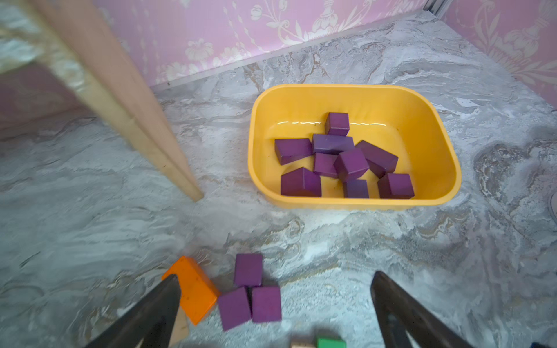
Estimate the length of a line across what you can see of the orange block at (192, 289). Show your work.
Real span ≈ 6.1 cm
Edge pixels: (173, 264), (210, 313)
Span in the image = sqrt((210 - 173)^2 + (313 - 264)^2) = 61 px
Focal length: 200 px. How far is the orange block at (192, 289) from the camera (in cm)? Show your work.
Depth = focal length * real span / span in the image = 200 * 6.1 / 61 = 20.0 cm
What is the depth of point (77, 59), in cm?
9.7
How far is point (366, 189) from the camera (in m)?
0.264
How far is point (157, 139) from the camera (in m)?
0.169
